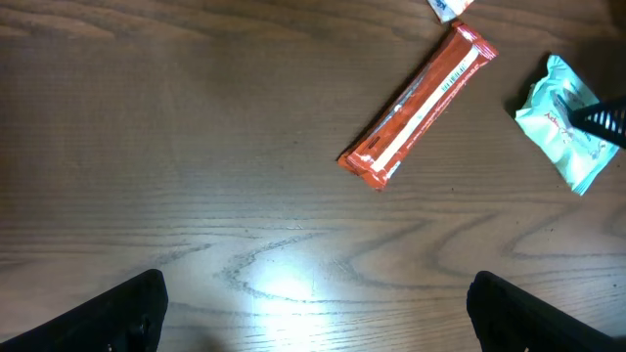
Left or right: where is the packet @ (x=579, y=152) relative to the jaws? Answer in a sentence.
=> The lateral correction needed for the packet @ (x=579, y=152) is to the right.
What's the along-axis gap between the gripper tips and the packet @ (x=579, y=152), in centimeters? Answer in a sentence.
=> For the fingertips to be even with the packet @ (x=579, y=152), the arm must advance 25.0 cm.
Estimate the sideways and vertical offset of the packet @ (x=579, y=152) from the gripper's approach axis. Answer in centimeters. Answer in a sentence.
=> Aligning the claw with the packet @ (x=579, y=152) in the tool frame takes 28.9 cm to the right and 5.5 cm down.
